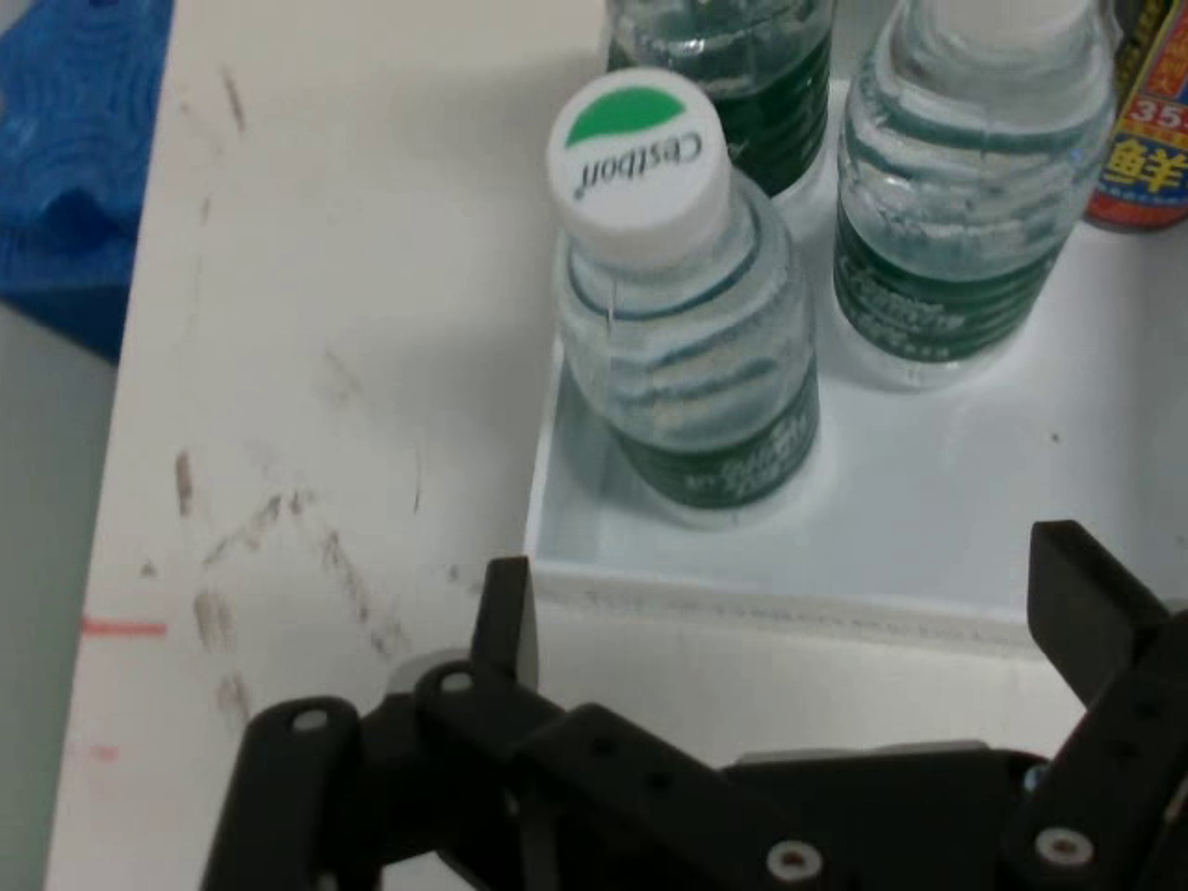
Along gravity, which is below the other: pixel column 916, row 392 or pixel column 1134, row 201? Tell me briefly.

Pixel column 916, row 392 is lower.

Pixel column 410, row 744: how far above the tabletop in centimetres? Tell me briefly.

It's 23.9 centimetres up.

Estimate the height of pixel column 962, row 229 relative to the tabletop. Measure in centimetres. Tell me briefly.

It's 12.5 centimetres up.

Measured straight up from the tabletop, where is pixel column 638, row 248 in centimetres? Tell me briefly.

Its height is 18.4 centimetres.

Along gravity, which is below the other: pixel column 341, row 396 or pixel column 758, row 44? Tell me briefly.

It's pixel column 341, row 396.

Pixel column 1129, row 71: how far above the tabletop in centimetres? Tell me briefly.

Its height is 7.9 centimetres.

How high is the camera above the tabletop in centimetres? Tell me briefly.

It's 37.1 centimetres up.

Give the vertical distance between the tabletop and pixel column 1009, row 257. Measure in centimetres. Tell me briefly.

It's 11.0 centimetres up.

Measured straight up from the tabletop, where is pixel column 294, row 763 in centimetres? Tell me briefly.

Its height is 25.4 centimetres.

